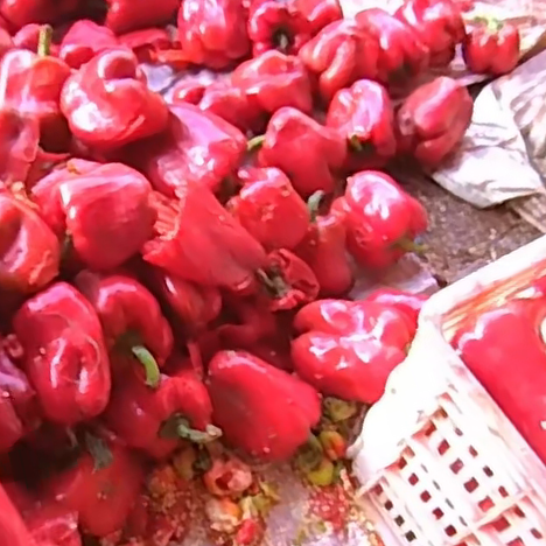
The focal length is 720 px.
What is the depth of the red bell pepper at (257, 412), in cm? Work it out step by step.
Opposite edges: (208, 366), (319, 421)
Real size ≈ 12.0 cm
Apparent size = √((319 - 208)² + (421 - 366)²) = 124 px
Depth = focal length × real size / apparent size = 720 × 12.0 / 124 = 69.7 cm
